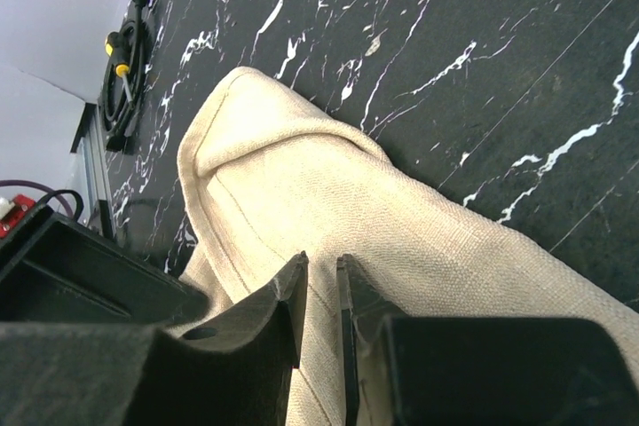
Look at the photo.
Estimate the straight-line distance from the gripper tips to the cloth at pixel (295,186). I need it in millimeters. 37
